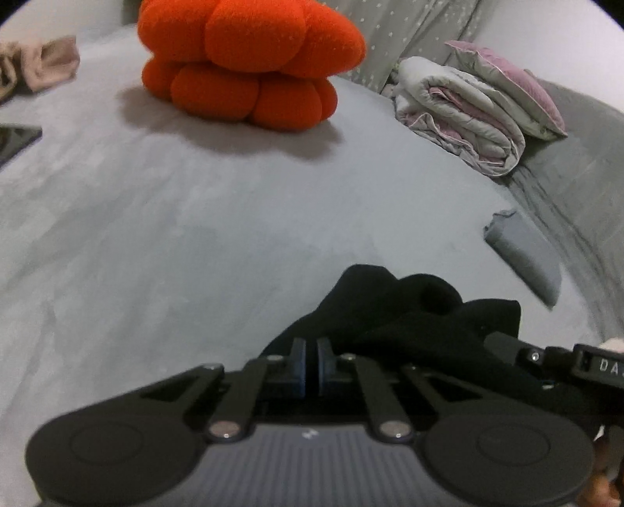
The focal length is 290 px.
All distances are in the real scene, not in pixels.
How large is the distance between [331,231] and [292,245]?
0.182 feet

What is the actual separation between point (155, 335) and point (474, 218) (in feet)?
1.891

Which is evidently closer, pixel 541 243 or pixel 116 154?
pixel 116 154

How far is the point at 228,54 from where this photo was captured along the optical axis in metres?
0.263

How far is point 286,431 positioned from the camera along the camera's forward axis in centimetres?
6.2

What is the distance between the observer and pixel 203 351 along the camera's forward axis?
165 mm

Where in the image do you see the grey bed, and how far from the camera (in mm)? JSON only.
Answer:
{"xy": [175, 254], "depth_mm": 203}

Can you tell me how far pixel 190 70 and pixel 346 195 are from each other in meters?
0.290

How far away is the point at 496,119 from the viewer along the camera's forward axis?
30.45 inches

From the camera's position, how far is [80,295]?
0.487 ft

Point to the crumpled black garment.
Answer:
[410, 312]

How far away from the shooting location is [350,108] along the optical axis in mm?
716

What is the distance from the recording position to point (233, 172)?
0.300 meters

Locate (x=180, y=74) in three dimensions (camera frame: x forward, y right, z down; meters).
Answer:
(0.316, -0.188, -0.290)

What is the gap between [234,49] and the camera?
0.257m

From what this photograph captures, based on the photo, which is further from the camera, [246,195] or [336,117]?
[336,117]

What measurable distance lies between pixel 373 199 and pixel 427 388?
0.334 meters

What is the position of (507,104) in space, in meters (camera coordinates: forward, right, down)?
(0.723, 0.692, -0.604)
